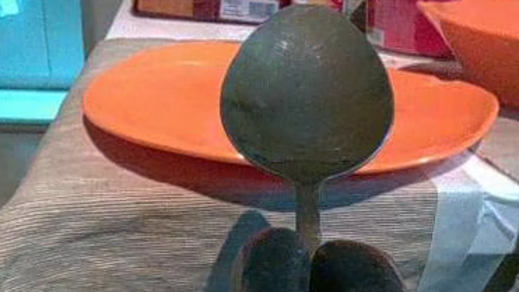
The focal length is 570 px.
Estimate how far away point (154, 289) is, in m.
0.257
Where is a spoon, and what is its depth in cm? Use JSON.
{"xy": [308, 97], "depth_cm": 14.0}
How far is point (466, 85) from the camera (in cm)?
35.1
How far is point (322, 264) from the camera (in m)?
0.090
